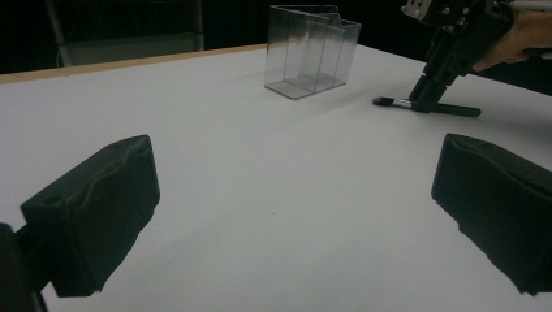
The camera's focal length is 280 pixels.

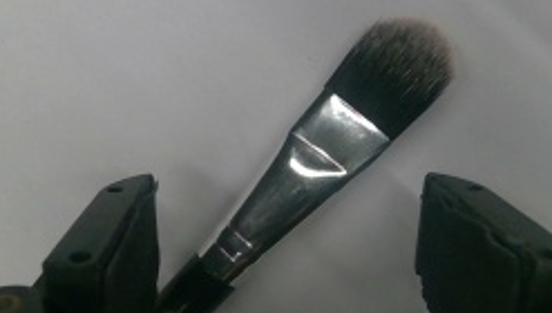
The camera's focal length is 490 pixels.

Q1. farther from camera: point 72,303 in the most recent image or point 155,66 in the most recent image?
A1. point 155,66 in the most recent image

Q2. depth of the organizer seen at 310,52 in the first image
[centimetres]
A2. 34.1

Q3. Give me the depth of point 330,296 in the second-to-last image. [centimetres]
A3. 15.1

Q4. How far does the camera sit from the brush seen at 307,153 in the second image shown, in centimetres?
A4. 11.0

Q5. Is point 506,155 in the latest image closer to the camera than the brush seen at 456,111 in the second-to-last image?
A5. Yes.

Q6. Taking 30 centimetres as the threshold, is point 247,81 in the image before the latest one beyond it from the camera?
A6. Yes.

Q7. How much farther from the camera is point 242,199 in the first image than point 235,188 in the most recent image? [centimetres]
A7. 9.1

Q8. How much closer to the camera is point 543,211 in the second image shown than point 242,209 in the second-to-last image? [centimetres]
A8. 8.2

